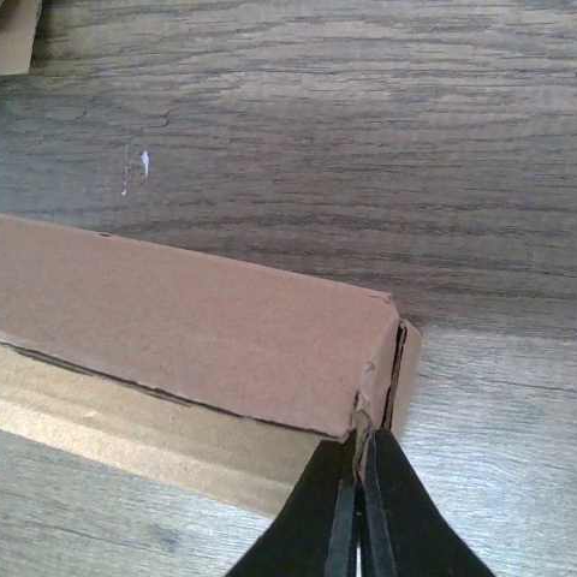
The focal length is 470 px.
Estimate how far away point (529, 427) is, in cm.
18.4
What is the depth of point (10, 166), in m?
0.234
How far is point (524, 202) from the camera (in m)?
0.185
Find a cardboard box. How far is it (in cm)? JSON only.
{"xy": [185, 343], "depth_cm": 9.5}
